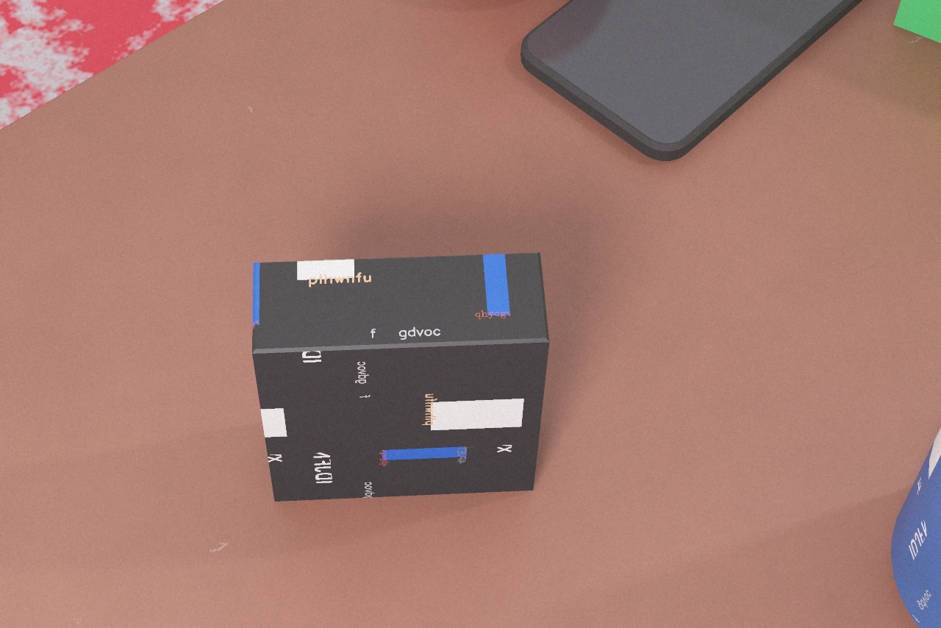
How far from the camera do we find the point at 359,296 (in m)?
0.442

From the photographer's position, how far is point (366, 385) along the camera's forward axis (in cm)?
44.8

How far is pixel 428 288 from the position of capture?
0.443 m

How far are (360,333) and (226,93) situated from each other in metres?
0.177

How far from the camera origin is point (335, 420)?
0.461m

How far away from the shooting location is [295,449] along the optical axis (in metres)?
0.473

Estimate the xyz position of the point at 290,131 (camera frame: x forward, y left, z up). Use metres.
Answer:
(0.575, 0.060, 0.061)

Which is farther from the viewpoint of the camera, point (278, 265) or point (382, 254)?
point (382, 254)

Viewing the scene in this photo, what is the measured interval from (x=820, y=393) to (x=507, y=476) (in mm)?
102

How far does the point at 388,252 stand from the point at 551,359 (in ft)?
0.210

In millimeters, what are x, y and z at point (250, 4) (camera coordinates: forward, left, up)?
(607, 77, 108)

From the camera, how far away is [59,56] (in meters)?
1.587

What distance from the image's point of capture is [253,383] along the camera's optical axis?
520mm

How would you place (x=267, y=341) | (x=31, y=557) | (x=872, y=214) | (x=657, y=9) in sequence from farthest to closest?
(x=657, y=9) → (x=872, y=214) → (x=31, y=557) → (x=267, y=341)

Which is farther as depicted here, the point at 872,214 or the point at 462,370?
the point at 872,214

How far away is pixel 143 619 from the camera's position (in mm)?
476

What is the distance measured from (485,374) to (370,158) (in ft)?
0.473
